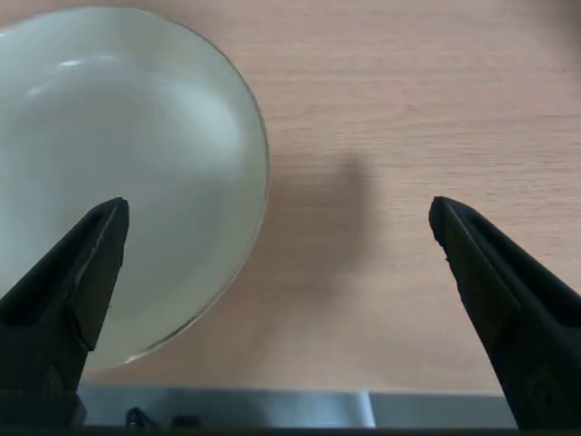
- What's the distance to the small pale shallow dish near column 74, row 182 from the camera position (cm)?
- 16.2 centimetres
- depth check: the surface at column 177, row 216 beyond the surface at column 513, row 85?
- no
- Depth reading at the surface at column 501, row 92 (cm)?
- 19.2 centimetres
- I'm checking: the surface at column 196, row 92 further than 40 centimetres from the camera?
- no
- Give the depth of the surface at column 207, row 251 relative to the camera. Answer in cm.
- 15.8 centimetres
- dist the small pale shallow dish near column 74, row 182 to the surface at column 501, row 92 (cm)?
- 19.7 centimetres
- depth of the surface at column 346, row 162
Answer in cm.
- 17.5 centimetres
